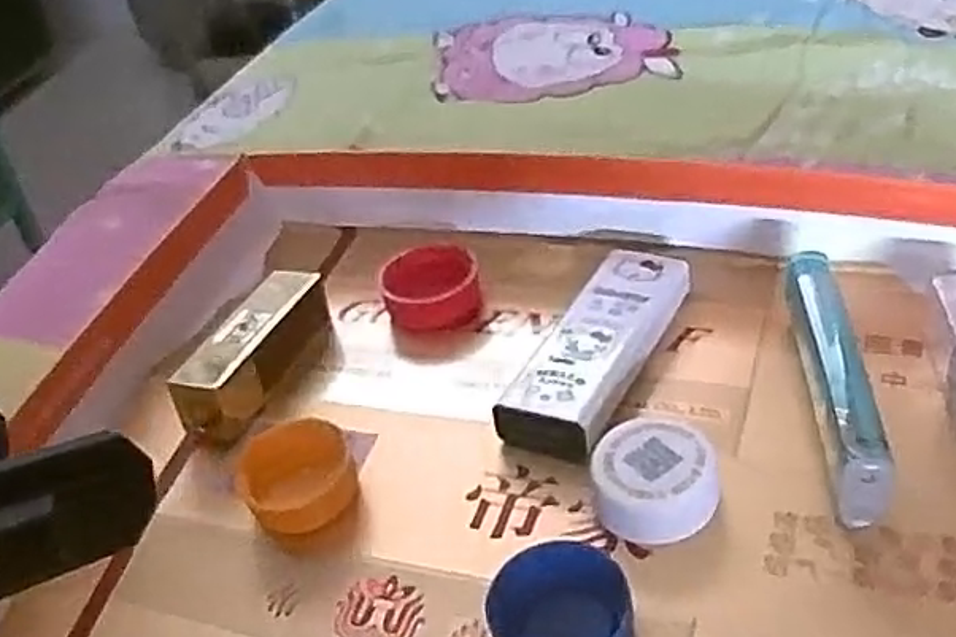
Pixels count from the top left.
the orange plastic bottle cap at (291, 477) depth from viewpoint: 24.4 cm
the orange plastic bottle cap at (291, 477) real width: 3.0 cm
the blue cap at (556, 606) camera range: 20.9 cm
